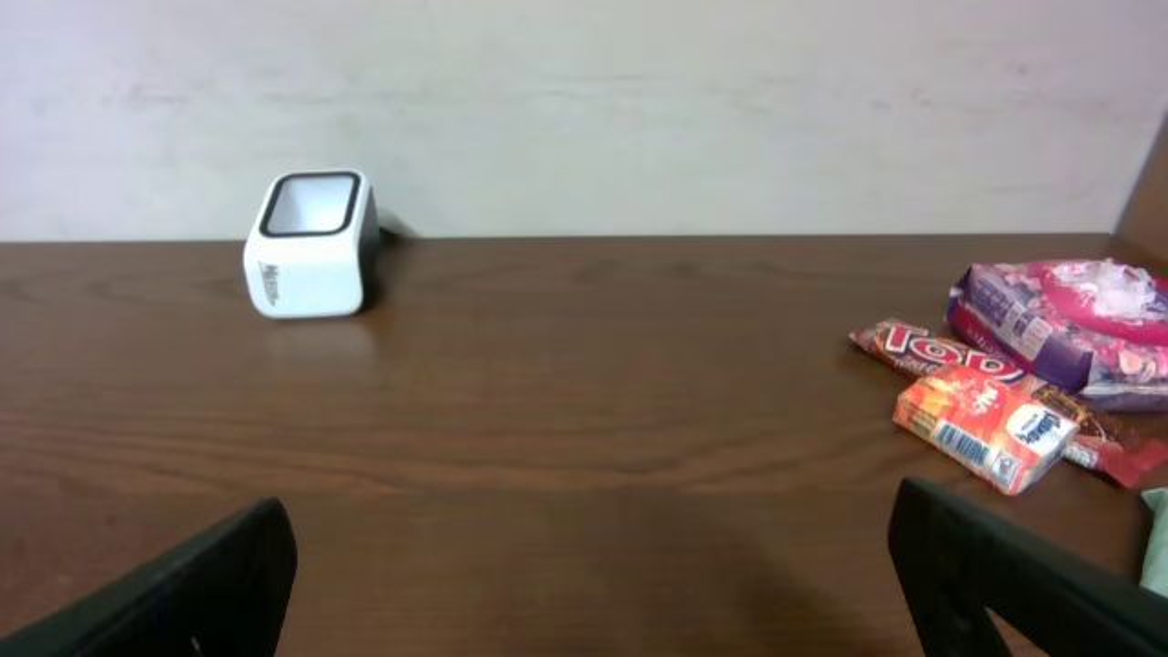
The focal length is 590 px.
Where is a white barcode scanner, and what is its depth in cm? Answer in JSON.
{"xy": [312, 241], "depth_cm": 44.2}
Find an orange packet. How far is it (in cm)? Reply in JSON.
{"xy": [984, 424], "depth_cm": 32.5}
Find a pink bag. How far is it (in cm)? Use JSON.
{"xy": [1068, 329], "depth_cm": 36.0}
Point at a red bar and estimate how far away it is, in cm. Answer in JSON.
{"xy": [940, 347], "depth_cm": 39.1}
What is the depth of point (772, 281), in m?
0.526
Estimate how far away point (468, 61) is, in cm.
52.2
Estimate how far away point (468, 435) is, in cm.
36.0
